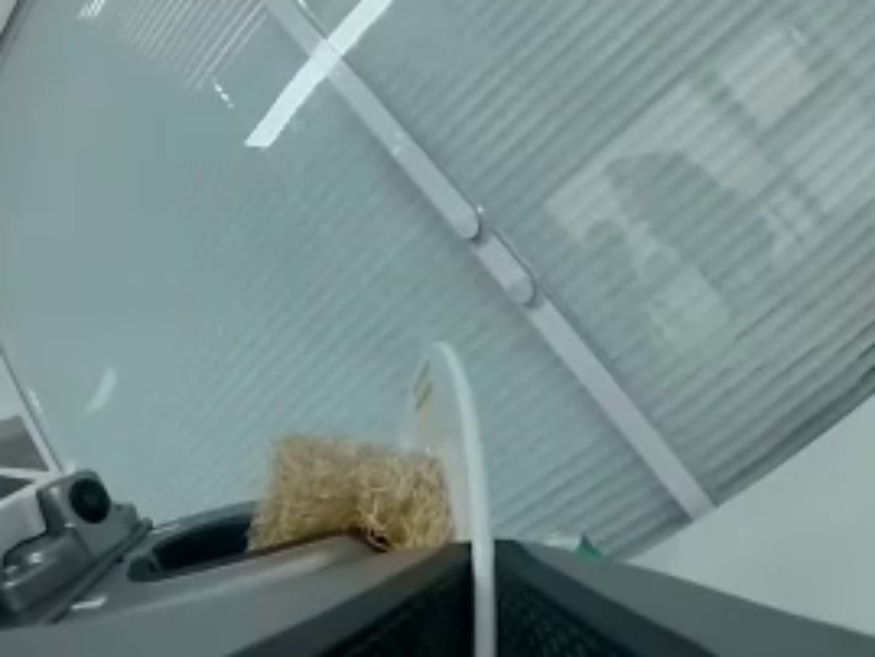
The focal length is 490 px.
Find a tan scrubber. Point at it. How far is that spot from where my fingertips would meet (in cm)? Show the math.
Where the fingertips would meet: pixel (459, 538), depth ~ 10.7 cm
Tan scrubber: pixel (330, 486), depth ~ 14.1 cm
Ahead = object depth - fingertip depth = 14.1 - 10.7 = 3.4 cm
Right of the fingertips ~ -4.2 cm
Down from the fingertips ~ 0.1 cm
Straight-line distance = sqrt(ahead**2 + right**2 + down**2) = sqrt(3.4**2 + (-4.2)**2 + 0.1**2) = 5.4 cm
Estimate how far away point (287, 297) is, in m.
0.660
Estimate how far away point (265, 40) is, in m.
0.616
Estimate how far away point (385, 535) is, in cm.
13.9
